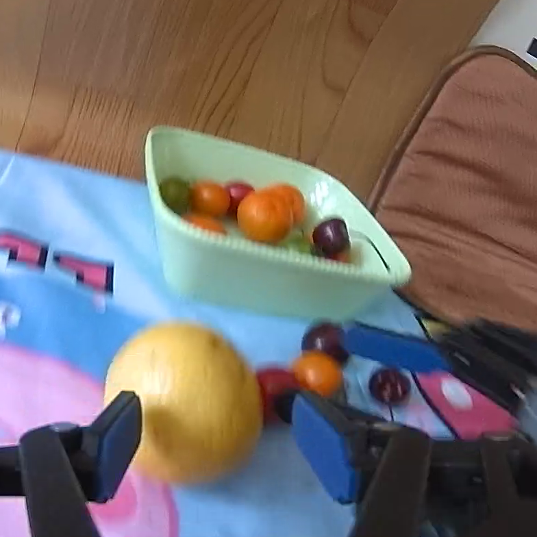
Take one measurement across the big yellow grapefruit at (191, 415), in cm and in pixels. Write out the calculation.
Physical size: about 6.2 cm
Edge pixels: (151, 327), (219, 475)
Size in pixels = sqrt((219 - 151)^2 + (475 - 327)^2) = 163 px
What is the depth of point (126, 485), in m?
0.191
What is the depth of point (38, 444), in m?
0.090
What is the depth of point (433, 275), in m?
0.431
